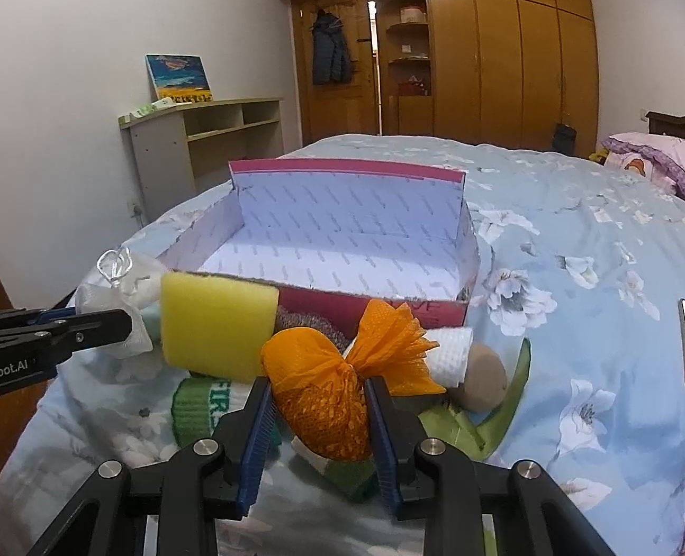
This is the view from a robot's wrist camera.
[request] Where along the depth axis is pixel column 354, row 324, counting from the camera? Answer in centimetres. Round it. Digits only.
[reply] 23
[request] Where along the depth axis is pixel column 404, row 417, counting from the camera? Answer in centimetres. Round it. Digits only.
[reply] 9
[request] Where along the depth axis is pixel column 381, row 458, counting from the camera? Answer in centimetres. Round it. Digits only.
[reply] 8
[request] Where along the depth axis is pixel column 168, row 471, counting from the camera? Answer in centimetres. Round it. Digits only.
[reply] 6
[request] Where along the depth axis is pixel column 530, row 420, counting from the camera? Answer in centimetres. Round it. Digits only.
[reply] 17
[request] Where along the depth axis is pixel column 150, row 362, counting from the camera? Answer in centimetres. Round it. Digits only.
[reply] 23
